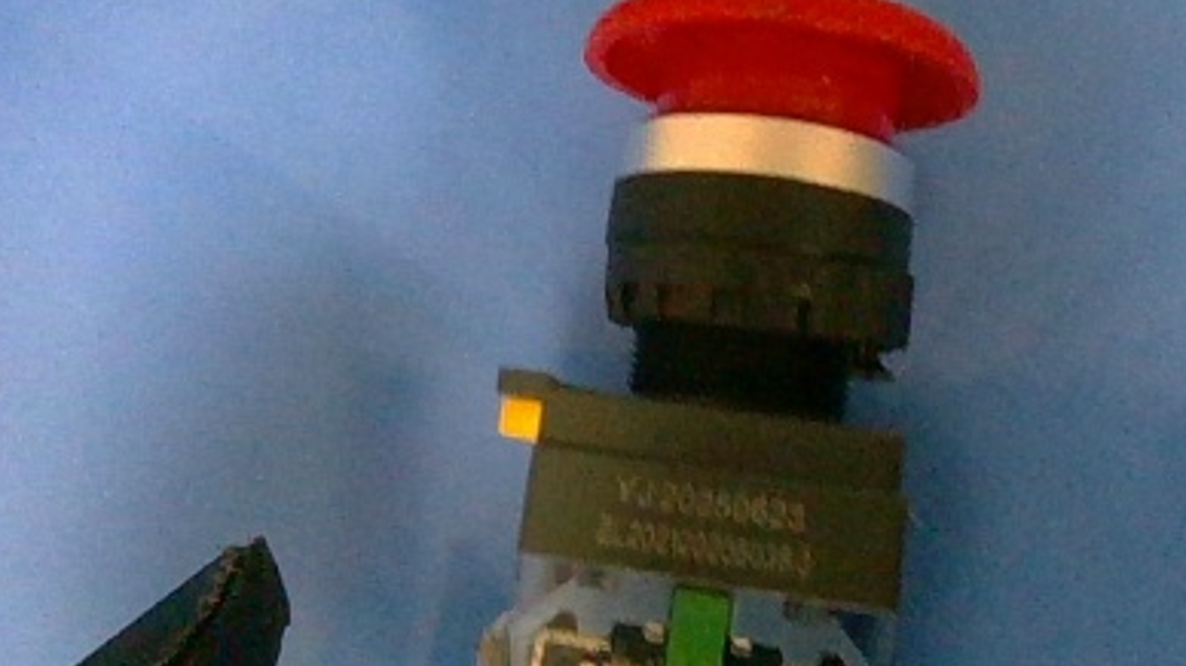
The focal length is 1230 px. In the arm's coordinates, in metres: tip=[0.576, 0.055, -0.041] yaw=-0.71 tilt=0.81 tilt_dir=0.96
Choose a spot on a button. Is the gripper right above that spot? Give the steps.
Button: at (722, 472)
Where the gripper would land: (751, 559)
Error right in the image ≈ -0.002 m
Error up in the image ≈ 0.007 m
Image right, in the arm's axes = (cos(yaw), sin(yaw)) = (cos(-0.71), sin(-0.71)) = (0.758, -0.652)
Image up, in the arm's axes = (-sin(yaw), cos(yaw)) = (0.652, 0.758)
Move = error right * image right + error up * image up = -0.002 * (0.758, -0.652) + 0.007 * (0.652, 0.758) = (0.003, 0.007) m
Goal = tip + move = (0.576, 0.055) + (0.003, 0.007) = (0.579, 0.062) m
Distance to move = sqrt(0.003^2 + 0.007^2) = 0.008 m
Lined up (within 0.02 m)? 0.008 < 0.02, so yes
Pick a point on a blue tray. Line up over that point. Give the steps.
Blue tray: at (7, 255)
Where the gripper would land: (751, 559)
Error right in the image ≈ -0.091 m
Error up in the image ≈ 0.038 m
Image right, in the arm's axes = (cos(yaw), sin(yaw)) = (cos(-0.71), sin(-0.71)) = (0.758, -0.652)
Image up, in the arm's axes = (-sin(yaw), cos(yaw)) = (0.652, 0.758)
Move = error right * image right + error up * image up = -0.091 * (0.758, -0.652) + 0.038 * (0.652, 0.758) = (-0.044, 0.088) m
Goal = tip + move = (0.576, 0.055) + (-0.044, 0.088) = (0.532, 0.143) m
Distance to move = sqrt((-0.044)^2 + 0.088^2) = 0.098 m
Lined up before the move (within 0.02 m)? 0.098 >= 0.02, so no
